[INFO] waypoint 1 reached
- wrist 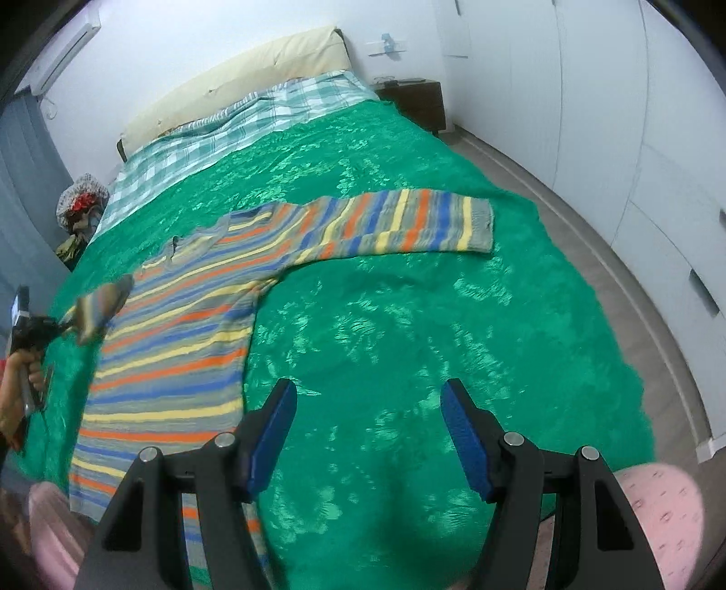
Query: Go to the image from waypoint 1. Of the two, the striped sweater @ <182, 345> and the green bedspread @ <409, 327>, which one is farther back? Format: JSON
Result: {"estimate": "striped sweater"}
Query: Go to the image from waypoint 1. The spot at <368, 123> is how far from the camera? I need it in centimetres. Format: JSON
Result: {"estimate_cm": 63.4}
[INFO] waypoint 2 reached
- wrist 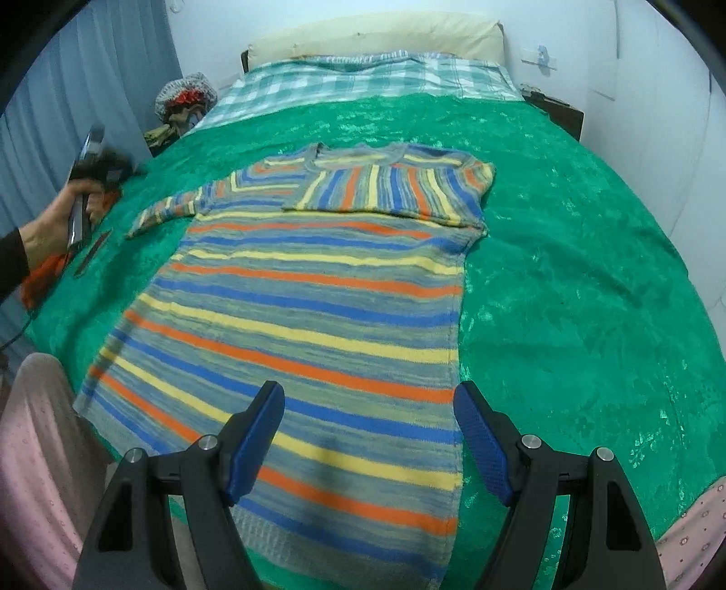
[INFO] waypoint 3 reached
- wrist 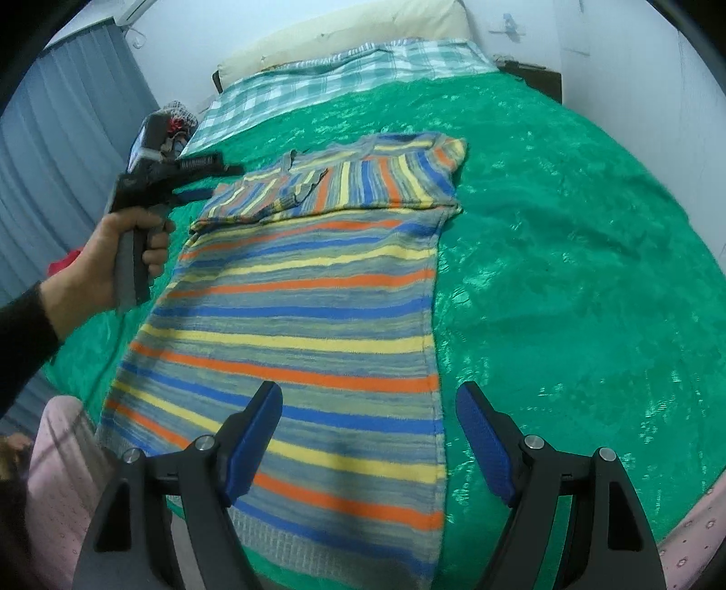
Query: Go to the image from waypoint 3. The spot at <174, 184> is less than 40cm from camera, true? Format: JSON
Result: {"estimate": true}
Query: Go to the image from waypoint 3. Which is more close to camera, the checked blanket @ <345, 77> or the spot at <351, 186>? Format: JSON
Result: {"estimate": "spot at <351, 186>"}
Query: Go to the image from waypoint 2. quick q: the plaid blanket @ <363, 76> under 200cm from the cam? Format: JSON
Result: {"estimate": true}
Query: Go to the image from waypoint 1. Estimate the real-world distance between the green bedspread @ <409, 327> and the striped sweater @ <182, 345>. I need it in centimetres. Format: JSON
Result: {"estimate_cm": 27.1}
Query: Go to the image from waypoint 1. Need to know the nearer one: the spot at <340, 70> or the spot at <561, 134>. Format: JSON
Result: {"estimate": "spot at <561, 134>"}
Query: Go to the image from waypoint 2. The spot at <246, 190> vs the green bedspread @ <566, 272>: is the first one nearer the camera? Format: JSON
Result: {"estimate": false}
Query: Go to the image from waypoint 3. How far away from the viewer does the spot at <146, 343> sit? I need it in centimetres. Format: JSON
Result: {"estimate_cm": 26.0}
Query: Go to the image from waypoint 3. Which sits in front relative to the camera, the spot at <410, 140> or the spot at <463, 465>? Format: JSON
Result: {"estimate": "spot at <463, 465>"}
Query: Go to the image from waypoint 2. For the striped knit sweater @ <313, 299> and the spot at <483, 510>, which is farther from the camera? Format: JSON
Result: {"estimate": "striped knit sweater @ <313, 299>"}
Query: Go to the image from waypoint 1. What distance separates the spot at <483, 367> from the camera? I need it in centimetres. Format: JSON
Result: {"estimate_cm": 18.6}
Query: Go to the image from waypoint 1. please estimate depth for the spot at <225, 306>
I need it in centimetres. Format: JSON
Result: {"estimate_cm": 30.8}
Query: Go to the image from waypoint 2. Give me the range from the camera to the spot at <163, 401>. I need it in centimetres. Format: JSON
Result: {"estimate_cm": 17.3}
